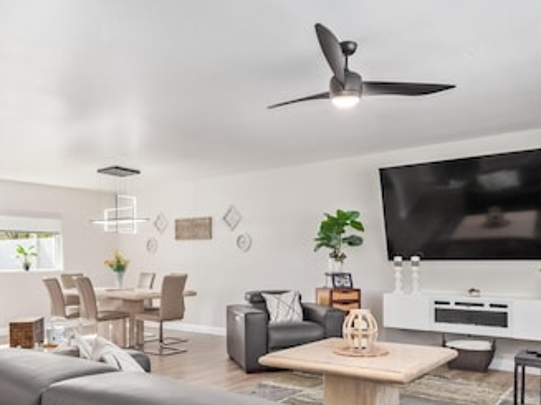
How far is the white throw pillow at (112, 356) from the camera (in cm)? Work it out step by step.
Endpoints: (70, 342), (142, 365)
Actual size ≈ 33.7 cm
Size in pixels = √((142 − 70)² + (365 − 342)²) = 76 px
Focal length ≈ 500 px
Distance from the camera = focal length × actual size ÷ size in pixels = 500 × 33.7 ÷ 76 = 221.7 cm
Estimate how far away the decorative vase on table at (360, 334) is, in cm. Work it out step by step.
Endpoints: (360, 308), (360, 355)
Actual size ≈ 32.3 cm
Size in pixels = 355 − 308 = 47 px
Distance from the camera = focal length × actual size ÷ size in pixels = 500 × 32.3 ÷ 47 = 343.6 cm
